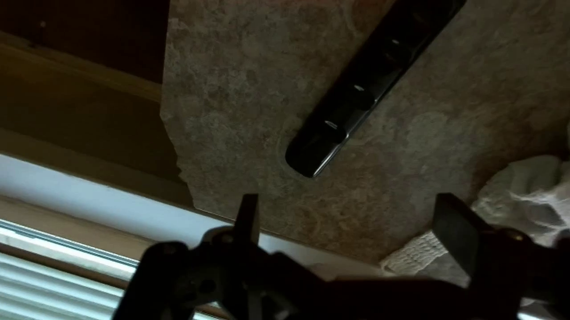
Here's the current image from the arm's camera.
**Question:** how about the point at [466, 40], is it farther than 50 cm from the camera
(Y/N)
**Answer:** N

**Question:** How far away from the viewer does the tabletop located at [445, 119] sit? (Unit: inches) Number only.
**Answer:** 13.2

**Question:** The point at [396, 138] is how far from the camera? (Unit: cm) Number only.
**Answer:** 35.4

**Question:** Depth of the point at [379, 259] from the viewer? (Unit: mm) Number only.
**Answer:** 445

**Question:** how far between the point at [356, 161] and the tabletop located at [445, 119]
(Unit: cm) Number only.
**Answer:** 10.1

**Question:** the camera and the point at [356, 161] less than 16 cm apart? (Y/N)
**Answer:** N

